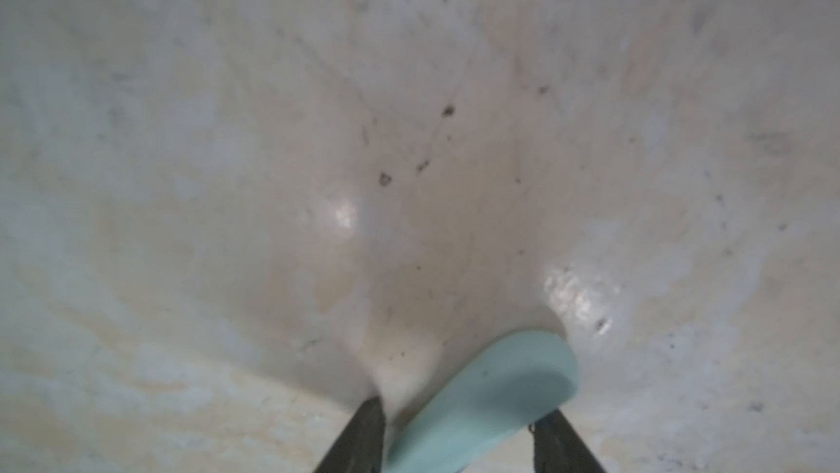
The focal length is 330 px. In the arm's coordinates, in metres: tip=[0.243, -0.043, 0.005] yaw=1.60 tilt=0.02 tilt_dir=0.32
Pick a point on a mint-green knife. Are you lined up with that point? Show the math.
Mint-green knife: at (480, 401)
Where the gripper would land: (446, 407)
Offset right in the picture ≈ 0.008 m
Offset up in the picture ≈ 0.014 m
Picture right, in the arm's axes = (cos(yaw), sin(yaw)) = (cos(1.60), sin(1.60)) = (-0.029, 1.000)
Picture up, in the arm's axes = (-sin(yaw), cos(yaw)) = (-1.000, -0.029)
Move = offset right × picture right + offset up × picture up = 0.008 × (-0.029, 1.000) + 0.014 × (-1.000, -0.029) = (-0.014, 0.008) m
New position = tip + move = (0.243, -0.043) + (-0.014, 0.008) = (0.229, -0.035) m
Distance to move = √((-0.014)² + 0.008²) = 0.016 m
Lined up (within 0.02 m)? 0.016 < 0.02, so yes
